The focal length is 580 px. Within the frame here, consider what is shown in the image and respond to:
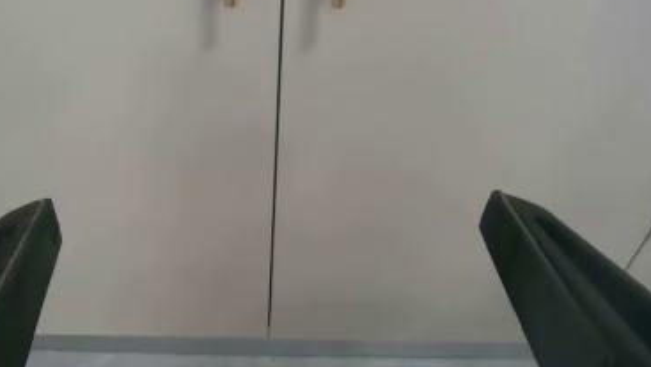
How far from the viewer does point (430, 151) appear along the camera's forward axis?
55.5cm

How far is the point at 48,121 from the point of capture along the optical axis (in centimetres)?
49.4

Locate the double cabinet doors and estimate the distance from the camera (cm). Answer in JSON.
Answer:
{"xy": [275, 110], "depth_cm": 51.2}

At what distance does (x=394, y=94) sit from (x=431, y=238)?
0.600 ft

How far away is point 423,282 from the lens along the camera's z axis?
2.205 feet

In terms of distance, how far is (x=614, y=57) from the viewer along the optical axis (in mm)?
511

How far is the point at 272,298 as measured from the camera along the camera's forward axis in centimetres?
67.5

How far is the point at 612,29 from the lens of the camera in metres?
0.494

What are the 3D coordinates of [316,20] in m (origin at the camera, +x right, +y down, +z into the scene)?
(-0.009, -0.126, 0.465)

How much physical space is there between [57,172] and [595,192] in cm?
52.2

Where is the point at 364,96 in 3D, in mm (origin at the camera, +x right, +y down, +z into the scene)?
(30, -73, 512)

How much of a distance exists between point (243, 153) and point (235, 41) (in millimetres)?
110

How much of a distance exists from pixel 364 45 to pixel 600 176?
27.0cm

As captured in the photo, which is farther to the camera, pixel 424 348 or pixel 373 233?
pixel 424 348

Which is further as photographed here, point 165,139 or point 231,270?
point 231,270

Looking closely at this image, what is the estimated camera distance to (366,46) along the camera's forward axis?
483mm

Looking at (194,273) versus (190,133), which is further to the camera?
(194,273)

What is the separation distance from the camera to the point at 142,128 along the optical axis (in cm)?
51.0
